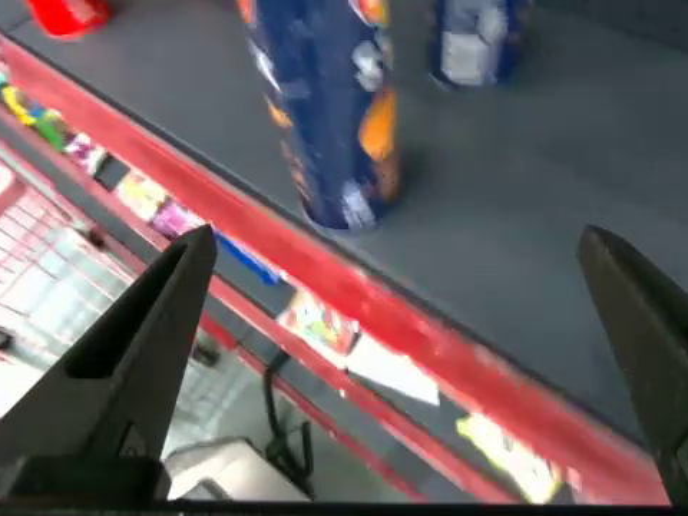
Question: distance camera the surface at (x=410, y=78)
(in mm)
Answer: 356

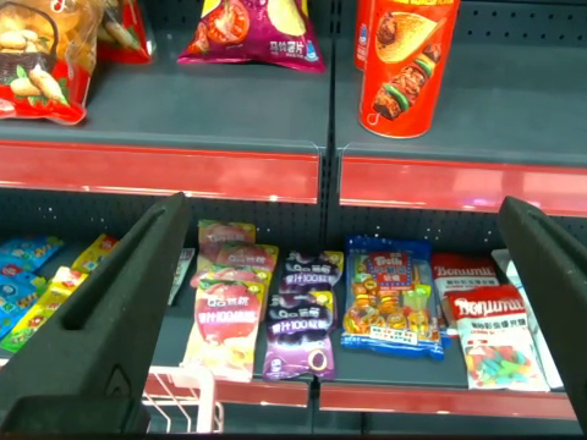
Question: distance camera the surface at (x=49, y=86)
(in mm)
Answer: 363

